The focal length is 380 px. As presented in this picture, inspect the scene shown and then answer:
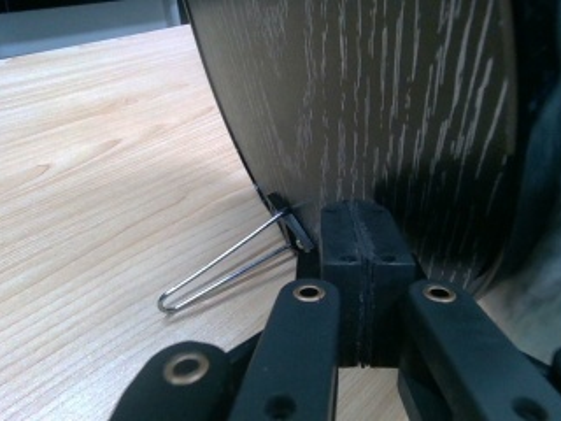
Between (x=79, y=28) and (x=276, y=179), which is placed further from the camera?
(x=79, y=28)

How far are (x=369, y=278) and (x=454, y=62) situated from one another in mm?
48

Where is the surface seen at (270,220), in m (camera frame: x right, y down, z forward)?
(-0.005, 0.006, 0.225)

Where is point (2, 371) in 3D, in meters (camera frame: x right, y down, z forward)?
(-0.111, 0.065, 0.162)

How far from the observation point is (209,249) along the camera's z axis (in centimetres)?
21.1

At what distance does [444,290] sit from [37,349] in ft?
0.562

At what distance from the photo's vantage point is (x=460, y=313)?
2.48 inches

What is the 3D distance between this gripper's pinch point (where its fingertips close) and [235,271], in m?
0.100

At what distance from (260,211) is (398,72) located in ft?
0.544

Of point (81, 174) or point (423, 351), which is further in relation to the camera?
point (81, 174)

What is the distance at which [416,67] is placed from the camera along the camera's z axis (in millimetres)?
71

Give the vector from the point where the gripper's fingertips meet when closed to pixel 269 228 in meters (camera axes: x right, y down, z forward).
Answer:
(-0.026, 0.003, 0.110)

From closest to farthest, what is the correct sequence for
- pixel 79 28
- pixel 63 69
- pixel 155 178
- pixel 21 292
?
pixel 21 292, pixel 155 178, pixel 63 69, pixel 79 28

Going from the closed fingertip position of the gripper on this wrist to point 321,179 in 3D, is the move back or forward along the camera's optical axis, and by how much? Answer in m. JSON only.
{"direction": "forward", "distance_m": 0.031}

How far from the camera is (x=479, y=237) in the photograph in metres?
0.074

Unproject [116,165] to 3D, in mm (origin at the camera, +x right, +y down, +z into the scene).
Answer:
(-113, -31, 274)

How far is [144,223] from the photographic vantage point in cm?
22.8

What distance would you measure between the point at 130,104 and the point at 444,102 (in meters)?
0.324

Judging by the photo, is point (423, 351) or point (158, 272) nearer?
point (423, 351)

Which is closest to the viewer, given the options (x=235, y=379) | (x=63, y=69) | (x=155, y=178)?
(x=235, y=379)

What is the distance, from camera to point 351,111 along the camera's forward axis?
0.094 m

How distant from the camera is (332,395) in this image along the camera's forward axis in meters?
0.051

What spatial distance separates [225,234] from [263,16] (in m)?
0.129

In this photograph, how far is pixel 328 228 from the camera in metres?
0.091

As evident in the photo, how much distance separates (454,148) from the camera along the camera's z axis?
3.37 inches

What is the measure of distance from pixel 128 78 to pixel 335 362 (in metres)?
0.402

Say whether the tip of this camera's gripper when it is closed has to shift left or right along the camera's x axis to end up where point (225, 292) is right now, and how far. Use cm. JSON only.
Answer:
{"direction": "left", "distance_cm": 4.6}
